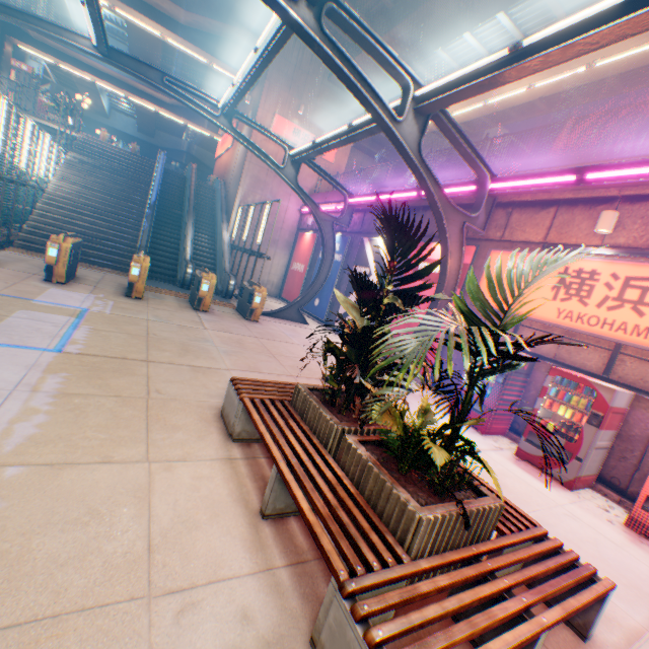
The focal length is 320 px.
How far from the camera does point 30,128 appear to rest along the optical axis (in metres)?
12.2

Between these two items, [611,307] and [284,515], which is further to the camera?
[611,307]

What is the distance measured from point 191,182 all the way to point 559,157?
19.2 meters

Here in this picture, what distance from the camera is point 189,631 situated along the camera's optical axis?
83.4 inches

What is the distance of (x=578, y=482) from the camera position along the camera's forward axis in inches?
239

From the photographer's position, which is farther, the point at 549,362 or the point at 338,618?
the point at 549,362

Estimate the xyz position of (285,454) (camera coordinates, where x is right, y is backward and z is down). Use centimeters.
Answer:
(-40, -334, 134)

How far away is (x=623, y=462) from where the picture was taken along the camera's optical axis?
6.25 metres

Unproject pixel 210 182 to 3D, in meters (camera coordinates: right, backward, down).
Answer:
(-9.05, -25.73, -11.30)

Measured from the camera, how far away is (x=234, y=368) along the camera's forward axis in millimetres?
6973

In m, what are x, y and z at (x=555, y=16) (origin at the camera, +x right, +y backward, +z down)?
(9.36, -13.17, -12.49)

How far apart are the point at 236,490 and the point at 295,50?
23434mm

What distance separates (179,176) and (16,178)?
1155 cm

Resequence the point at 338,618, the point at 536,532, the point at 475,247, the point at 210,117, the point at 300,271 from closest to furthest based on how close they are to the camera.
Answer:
the point at 338,618, the point at 536,532, the point at 475,247, the point at 210,117, the point at 300,271

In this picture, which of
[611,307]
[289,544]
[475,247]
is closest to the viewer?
[289,544]

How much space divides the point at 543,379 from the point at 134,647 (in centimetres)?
854

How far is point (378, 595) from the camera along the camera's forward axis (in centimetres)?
207

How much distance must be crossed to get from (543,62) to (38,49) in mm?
36502

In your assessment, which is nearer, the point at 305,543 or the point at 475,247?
the point at 305,543

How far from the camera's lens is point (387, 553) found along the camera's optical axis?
2438mm

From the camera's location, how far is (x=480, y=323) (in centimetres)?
319

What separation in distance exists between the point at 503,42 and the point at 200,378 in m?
20.5

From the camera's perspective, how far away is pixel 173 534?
2756mm
